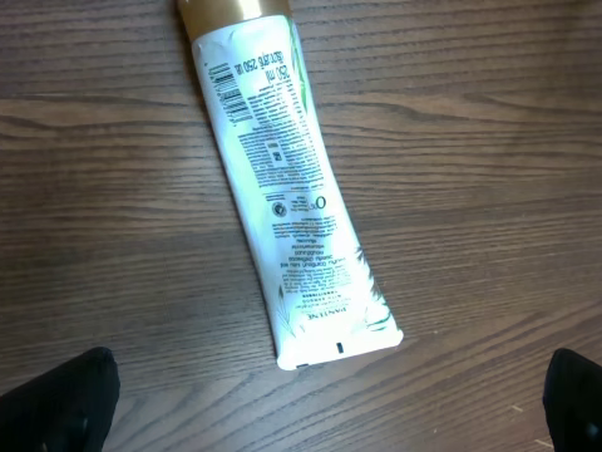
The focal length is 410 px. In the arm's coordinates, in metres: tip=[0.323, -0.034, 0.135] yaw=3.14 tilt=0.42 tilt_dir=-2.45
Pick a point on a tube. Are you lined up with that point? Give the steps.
Tube: at (332, 324)
Going straight down, the gripper lands at: (239, 239)
Offset right in the picture ≈ 0.047 m
Offset up in the picture ≈ -0.047 m
Picture right, in the arm's axes = (cos(yaw), sin(yaw)) = (cos(3.14), sin(3.14)) = (-1.000, 0.002)
Picture up, in the arm's axes = (-sin(yaw), cos(yaw)) = (-0.002, -1.000)
Move = offset right · picture right + offset up · picture up = 0.047 · (-1.000, 0.002) + (-0.047) · (-0.002, -1.000) = (-0.047, 0.047) m
Target = tip + move = (0.323, -0.034) + (-0.047, 0.047) = (0.276, 0.013) m
Length of the move = √((-0.047)² + 0.047²) = 0.066 m
Lined up (within 0.02 m)? 0.066 ≥ 0.02, so no
